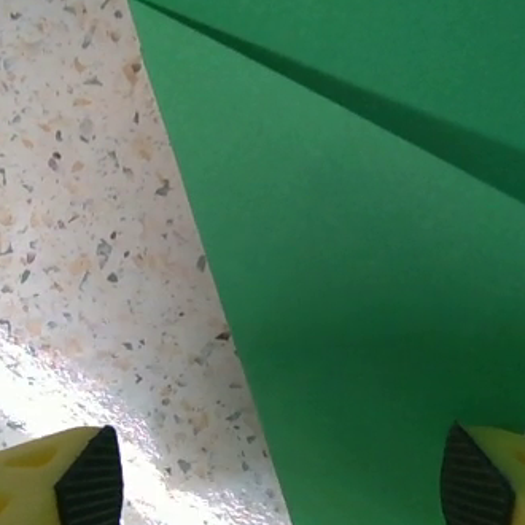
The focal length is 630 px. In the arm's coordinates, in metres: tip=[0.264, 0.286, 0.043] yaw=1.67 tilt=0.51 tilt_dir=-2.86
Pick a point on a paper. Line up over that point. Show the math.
Paper: at (398, 301)
Spot straight below the gripper: (292, 422)
Gap right in the image ≈ 0.019 m
Gap up in the image ≈ 0.022 m
Image right, in the arm's axes = (cos(yaw), sin(yaw)) = (cos(1.67), sin(1.67)) = (-0.099, 0.995)
Image up, in the arm's axes = (-sin(yaw), cos(yaw)) = (-0.995, -0.099)
Move = gap right × image right + gap up × image up = 0.019 × (-0.099, 0.995) + 0.022 × (-0.995, -0.099) = (-0.024, 0.017) m
Target = tip + move = (0.264, 0.286) + (-0.024, 0.017) = (0.240, 0.303) m
Distance to move = √((-0.024)² + 0.017²) = 0.029 m
Lined up to begin with (within 0.02 m)? 0.029 ≥ 0.02, so no
